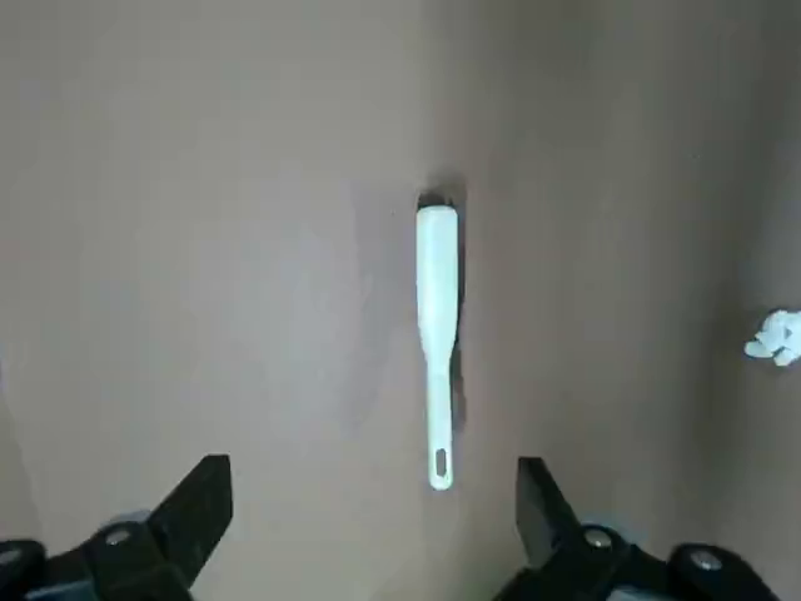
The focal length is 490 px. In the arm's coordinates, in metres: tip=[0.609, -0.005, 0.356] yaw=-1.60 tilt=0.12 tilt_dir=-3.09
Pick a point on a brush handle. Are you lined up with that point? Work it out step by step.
Brush handle: at (438, 222)
Going straight down, the gripper lands at: (396, 273)
Gap right in the image ≈ 0.039 m
Gap up in the image ≈ 0.055 m
Image right, in the arm's axes = (cos(yaw), sin(yaw)) = (cos(-1.60), sin(-1.60)) = (-0.029, -1.000)
Image up, in the arm's axes = (-sin(yaw), cos(yaw)) = (1.000, -0.029)
Move = gap right × image right + gap up × image up = 0.039 × (-0.029, -1.000) + 0.055 × (1.000, -0.029) = (0.054, -0.041) m
New position = tip + move = (0.609, -0.005) + (0.054, -0.041) = (0.663, -0.046) m
Distance to move = √(0.054² + (-0.041)²) = 0.068 m
Lined up (within 0.02 m)? 0.068 ≥ 0.02, so no
